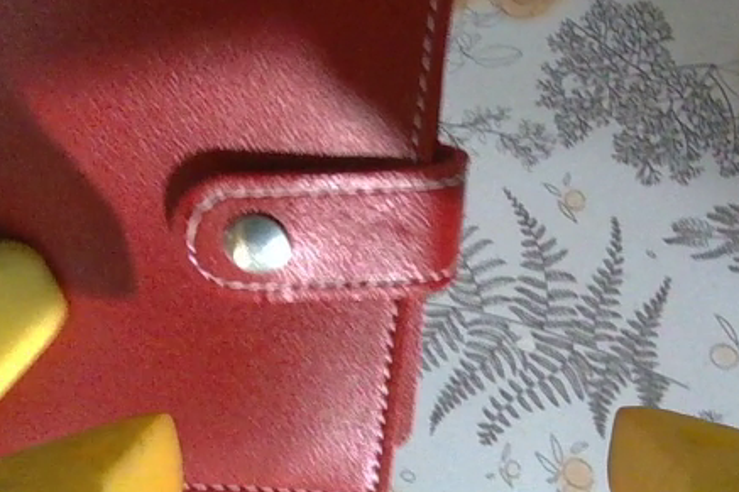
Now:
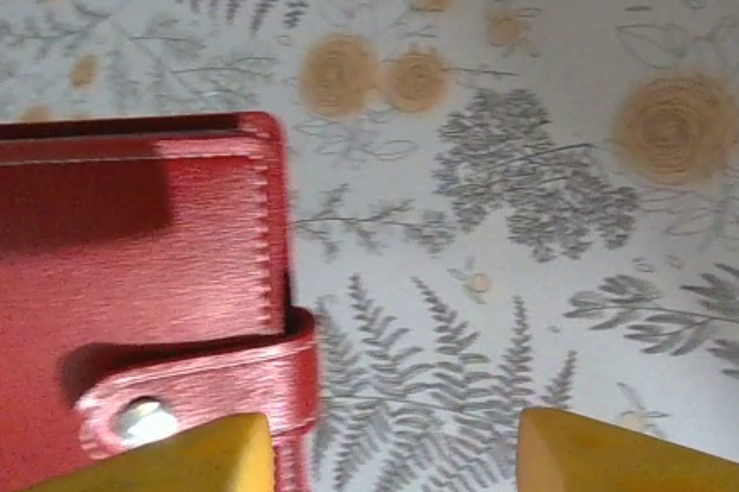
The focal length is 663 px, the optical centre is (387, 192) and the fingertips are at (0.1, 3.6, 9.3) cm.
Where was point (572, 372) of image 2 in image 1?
[665, 299]
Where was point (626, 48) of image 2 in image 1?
out of view
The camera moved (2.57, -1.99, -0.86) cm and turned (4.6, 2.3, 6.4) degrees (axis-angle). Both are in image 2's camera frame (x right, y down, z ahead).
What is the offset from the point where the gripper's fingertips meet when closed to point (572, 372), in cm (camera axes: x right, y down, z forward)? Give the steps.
Same point in image 1: (665, 299)
Lens distortion: small
Without the rotation = (665, 299) rotated by (-4.6, -2.3, -6.4) degrees = (651, 322)
Shift in x = 651 - 572 = 79 px
Pixels from centre = 651 - 387 = 264 px
Depth = (focal length × move right - pixels from centre × move ahead) / shift = (663 × 2.57 - 264 × (-0.86)) / 79 = (1703.91 - (-227.04)) / 79 = 1930.95 / 79 = 24.4 cm
Right of the camera = (x - centre x) × depth / focal length = (572 - 387) × 24.4 / 663 = 6.8 cm
Down from the camera = (y - centre y) × depth / focal length = (372 - 192) × 24.4 / 663 = 6.6 cm
Offset = (right, down, depth) - fingertips = (6.8, 6.6, 24.4) - (0.1, 3.6, 9.3) = (6.7, 3.0, 15.1) cm
Would the fingertips close on that exact spot? no
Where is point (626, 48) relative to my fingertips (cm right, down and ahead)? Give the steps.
Same point in image 1: out of view, so can't triangulate
Depth ≈ 24.7 cm
Right of the camera = (x - centre x) × depth / focal length = (626 - 387) × 24.7 / 663 = 8.9 cm
Down from the camera = (y - centre y) × depth / focal length = (48 - 192) × 24.7 / 663 = -5.4 cm
Offset = (right, down, depth) - fingertips = (8.9, -5.4, 24.7) - (0.1, 3.6, 9.3) = (8.8, -9.0, 15.4) cm
Would the fingertips close on that exact spot? no
